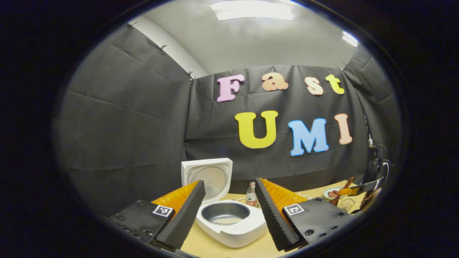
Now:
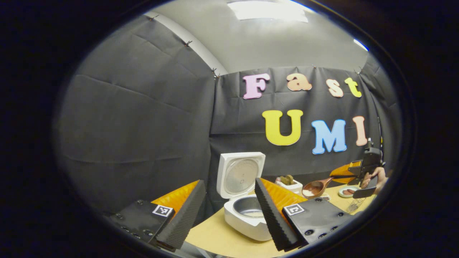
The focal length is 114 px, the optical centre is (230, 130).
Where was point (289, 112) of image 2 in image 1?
[263, 114]
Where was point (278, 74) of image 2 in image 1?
[253, 75]
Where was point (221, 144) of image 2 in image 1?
[196, 149]
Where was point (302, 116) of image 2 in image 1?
[277, 117]
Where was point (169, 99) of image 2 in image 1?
[140, 106]
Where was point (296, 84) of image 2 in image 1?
[272, 84]
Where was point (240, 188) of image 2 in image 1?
[208, 194]
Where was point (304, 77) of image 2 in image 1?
[281, 76]
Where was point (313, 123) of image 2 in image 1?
[290, 123]
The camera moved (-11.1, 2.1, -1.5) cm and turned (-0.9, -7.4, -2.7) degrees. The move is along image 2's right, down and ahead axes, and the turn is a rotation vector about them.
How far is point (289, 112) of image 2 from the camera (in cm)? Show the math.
In image 1: (263, 114)
Lens distortion: too large to triangulate
Depth ≈ 87.8 cm
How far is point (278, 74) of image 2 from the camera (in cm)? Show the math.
In image 1: (253, 75)
Lens distortion: too large to triangulate
Depth ≈ 101.3 cm
